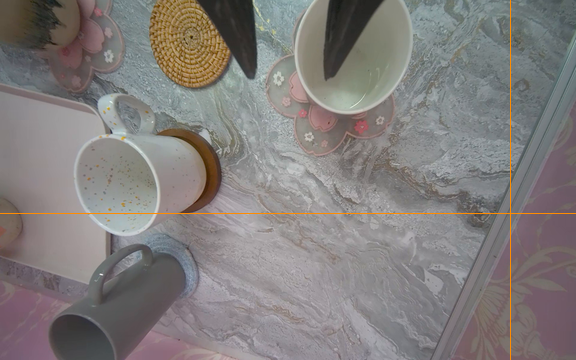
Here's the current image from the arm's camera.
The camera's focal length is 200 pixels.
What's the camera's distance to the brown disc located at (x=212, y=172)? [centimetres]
27.1
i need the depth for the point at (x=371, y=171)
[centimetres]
25.5
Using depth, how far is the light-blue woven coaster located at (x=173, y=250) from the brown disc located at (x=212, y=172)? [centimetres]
13.8
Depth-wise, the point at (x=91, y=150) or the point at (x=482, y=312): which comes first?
point at (x=91, y=150)
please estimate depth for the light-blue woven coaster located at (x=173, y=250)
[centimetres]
30.9
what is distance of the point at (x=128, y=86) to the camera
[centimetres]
27.4
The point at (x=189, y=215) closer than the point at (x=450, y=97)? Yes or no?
No.
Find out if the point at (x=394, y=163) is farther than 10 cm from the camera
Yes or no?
Yes.
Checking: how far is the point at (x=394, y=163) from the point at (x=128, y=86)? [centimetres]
36.3
